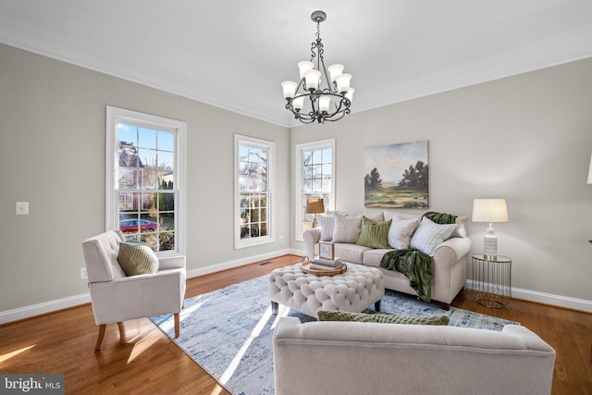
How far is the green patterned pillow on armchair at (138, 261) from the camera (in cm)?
242.8
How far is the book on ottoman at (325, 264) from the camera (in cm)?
278.5
